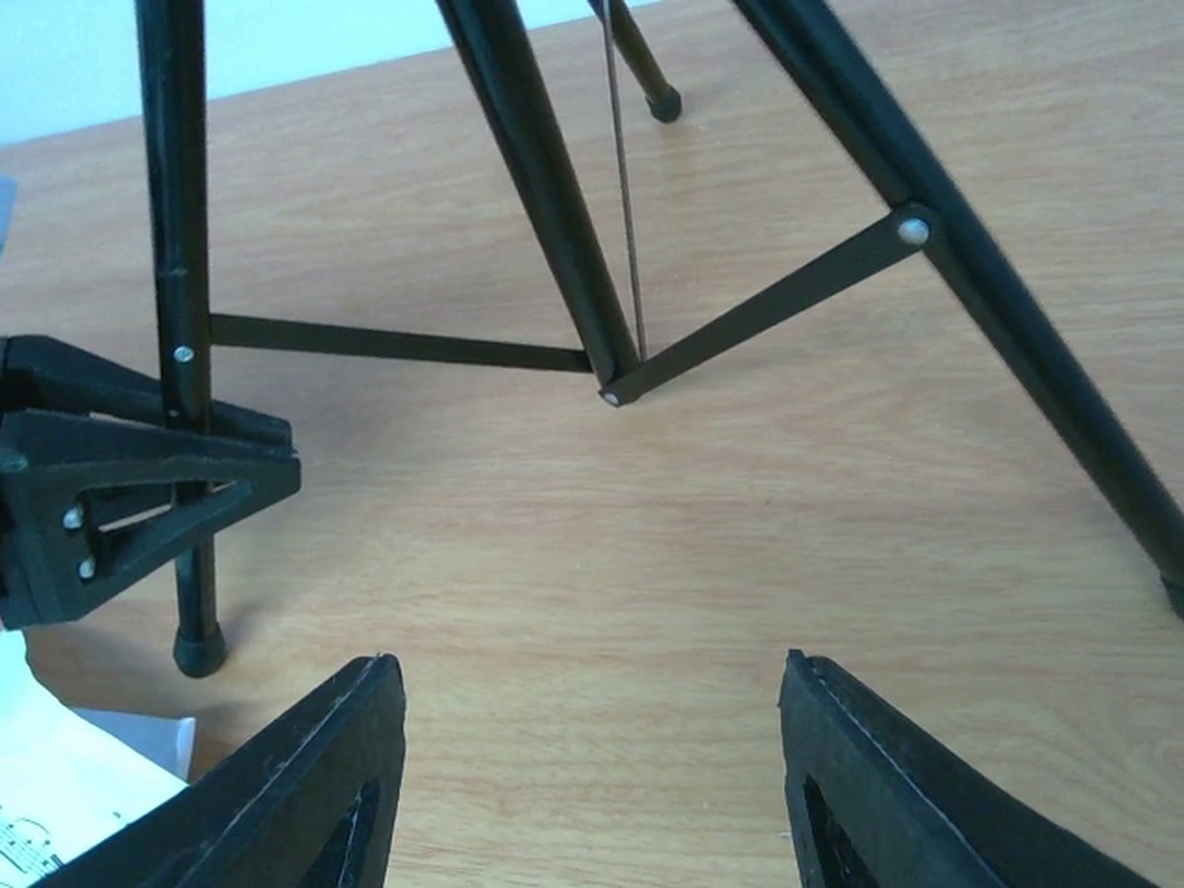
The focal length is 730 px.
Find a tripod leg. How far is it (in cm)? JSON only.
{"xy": [487, 28], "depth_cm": 18.1}
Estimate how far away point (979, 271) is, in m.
0.158
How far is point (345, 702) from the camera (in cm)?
7.7
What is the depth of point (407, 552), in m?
0.303
